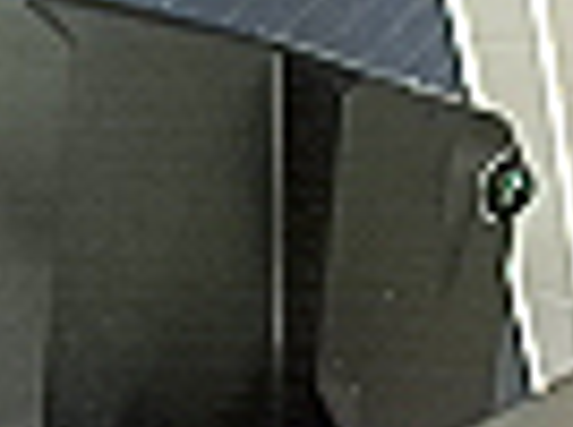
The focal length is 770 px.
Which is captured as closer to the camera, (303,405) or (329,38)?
(303,405)

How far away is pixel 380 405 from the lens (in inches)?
20.38

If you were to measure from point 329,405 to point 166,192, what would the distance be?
162 mm

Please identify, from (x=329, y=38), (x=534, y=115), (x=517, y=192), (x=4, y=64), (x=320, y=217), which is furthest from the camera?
(x=534, y=115)

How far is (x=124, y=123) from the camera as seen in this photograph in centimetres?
40.0

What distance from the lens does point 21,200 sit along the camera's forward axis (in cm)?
31.4

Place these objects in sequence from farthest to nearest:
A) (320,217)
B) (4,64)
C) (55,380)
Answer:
1. (320,217)
2. (55,380)
3. (4,64)

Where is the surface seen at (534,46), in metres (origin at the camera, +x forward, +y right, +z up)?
(0.984, 0.292, 0.202)

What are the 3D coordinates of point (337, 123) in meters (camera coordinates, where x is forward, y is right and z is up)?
(0.469, 0.029, 0.054)

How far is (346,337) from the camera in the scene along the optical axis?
0.486 m

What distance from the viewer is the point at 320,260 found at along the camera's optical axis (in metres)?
0.469

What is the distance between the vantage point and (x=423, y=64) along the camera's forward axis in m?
0.991

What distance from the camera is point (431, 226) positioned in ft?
1.783

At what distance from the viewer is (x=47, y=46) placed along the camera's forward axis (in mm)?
318

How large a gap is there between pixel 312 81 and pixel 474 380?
0.268 metres

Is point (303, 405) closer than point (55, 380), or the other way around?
point (55, 380)

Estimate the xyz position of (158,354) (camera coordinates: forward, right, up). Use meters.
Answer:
(0.412, -0.070, -0.077)

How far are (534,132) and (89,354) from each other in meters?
0.801

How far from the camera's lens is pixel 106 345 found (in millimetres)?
387

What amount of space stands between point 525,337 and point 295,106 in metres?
0.871

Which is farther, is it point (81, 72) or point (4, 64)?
point (81, 72)

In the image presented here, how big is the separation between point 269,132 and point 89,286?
0.160 metres
